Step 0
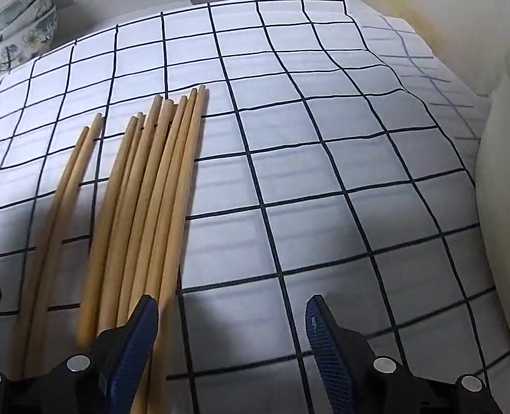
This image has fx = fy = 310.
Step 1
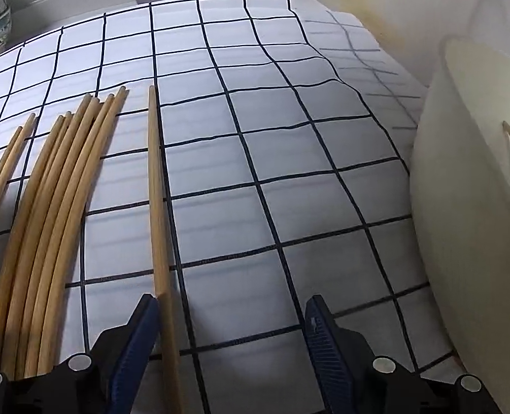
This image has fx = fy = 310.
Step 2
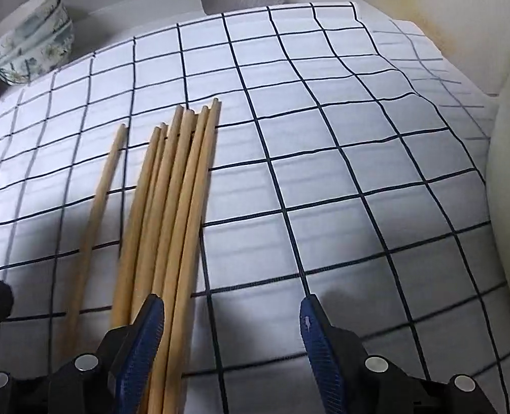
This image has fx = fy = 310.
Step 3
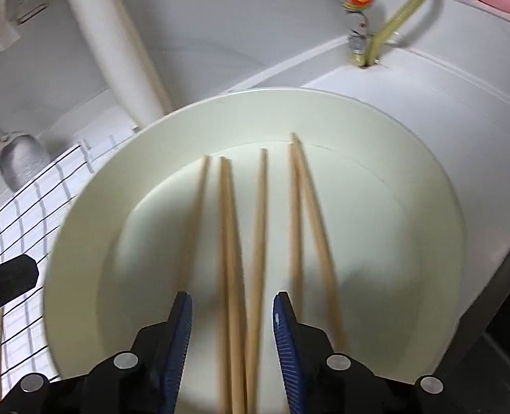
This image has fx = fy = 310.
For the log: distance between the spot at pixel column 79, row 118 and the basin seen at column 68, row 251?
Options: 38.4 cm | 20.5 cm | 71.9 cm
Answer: 38.4 cm
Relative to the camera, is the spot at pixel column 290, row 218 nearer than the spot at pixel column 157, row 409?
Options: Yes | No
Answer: No
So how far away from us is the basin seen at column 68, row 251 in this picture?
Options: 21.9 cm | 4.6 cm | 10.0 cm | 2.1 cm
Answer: 21.9 cm
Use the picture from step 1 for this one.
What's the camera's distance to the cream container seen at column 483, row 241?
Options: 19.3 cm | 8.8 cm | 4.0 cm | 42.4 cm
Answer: 8.8 cm
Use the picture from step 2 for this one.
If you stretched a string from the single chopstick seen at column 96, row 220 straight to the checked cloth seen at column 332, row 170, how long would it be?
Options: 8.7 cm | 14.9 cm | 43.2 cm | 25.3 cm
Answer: 14.9 cm
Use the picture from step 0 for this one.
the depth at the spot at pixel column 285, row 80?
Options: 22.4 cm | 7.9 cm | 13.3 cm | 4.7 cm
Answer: 22.4 cm
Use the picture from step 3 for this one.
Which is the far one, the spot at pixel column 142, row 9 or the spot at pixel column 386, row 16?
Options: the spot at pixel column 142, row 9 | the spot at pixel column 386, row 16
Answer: the spot at pixel column 386, row 16
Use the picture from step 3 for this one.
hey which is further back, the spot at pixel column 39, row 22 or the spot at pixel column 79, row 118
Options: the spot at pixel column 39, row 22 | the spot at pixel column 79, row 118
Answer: the spot at pixel column 79, row 118
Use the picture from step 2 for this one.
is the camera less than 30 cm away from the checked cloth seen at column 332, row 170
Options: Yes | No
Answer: Yes
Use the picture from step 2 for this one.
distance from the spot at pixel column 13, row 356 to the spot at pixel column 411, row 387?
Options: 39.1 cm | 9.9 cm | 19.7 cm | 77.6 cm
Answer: 19.7 cm
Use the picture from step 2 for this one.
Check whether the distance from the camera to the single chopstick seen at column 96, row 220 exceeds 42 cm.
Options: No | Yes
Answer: No
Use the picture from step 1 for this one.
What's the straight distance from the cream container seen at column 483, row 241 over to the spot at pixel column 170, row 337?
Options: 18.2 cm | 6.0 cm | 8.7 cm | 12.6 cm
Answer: 12.6 cm
